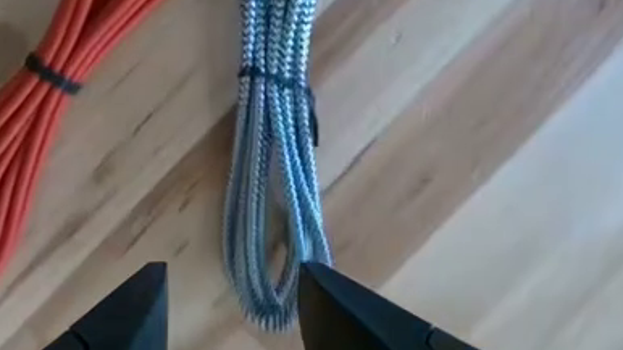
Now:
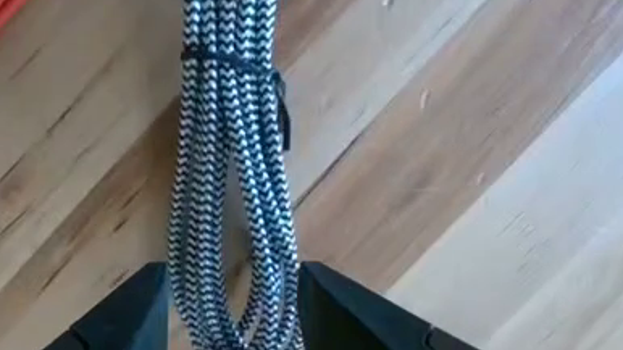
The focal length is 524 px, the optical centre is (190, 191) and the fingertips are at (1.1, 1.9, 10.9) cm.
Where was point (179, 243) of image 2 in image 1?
[230, 219]
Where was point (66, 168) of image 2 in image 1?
[146, 160]
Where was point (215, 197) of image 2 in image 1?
[260, 183]
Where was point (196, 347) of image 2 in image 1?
[242, 304]
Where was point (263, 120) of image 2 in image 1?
[298, 124]
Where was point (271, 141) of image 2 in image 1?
[305, 140]
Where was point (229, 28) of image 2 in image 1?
[275, 55]
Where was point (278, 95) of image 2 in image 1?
[309, 106]
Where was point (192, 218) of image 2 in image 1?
[242, 200]
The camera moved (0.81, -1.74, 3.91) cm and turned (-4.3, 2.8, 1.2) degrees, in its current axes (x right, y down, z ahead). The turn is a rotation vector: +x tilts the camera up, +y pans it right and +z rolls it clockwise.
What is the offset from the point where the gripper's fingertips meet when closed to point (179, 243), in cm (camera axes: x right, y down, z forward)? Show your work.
In image 1: (230, 219)
Lens distortion: small
With the camera's turn undone = (230, 219) rotated by (4.3, -2.8, -1.2) degrees = (204, 179)
Shift in y = 179 - 243 = -64 px
Pixels from centre = 179 - 191 = -12 px
Depth = (focal length * move down - pixels from centre * move ahead) / shift = (524 * (-1.74) - (-12) * 3.91) / (-64) = (-911.76 - (-46.92)) / (-64) = -864.84 / (-64) = 13.5 cm
Right of the camera = (x - centre x) * depth / focal length = (179 - 190) * 13.5 / 524 = -0.3 cm
Down from the camera = (y - centre y) * depth / focal length = (243 - 191) * 13.5 / 524 = 1.3 cm
From the fingertips = (right, down, depth) - fingertips = (-0.3, 1.3, 13.5) - (1.1, 1.9, 10.9) = (-1.4, -0.6, 2.6) cm
Would the fingertips close on that exact spot? no
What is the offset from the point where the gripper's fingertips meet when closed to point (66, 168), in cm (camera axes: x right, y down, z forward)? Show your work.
In image 1: (146, 160)
Lens distortion: small
With the camera's turn undone = (146, 160) rotated by (4.3, -2.8, -1.2) degrees = (119, 121)
Shift in x = 119 - 66 = 53 px
Pixels from centre = 119 - 190 = -71 px
Depth = (focal length * move right - pixels from centre * move ahead) / shift = (524 * 0.81 - (-71) * 3.91) / 53 = (424.44 - (-277.61)) / 53 = 702.05 / 53 = 13.2 cm
Right of the camera = (x - centre x) * depth / focal length = (66 - 190) * 13.2 / 524 = -3.1 cm
Down from the camera = (y - centre y) * depth / focal length = (168 - 191) * 13.2 / 524 = -0.6 cm
From the fingertips = (right, down, depth) - fingertips = (-3.1, -0.6, 13.2) - (1.1, 1.9, 10.9) = (-4.2, -2.5, 2.3) cm
Would the fingertips close on that exact spot? no
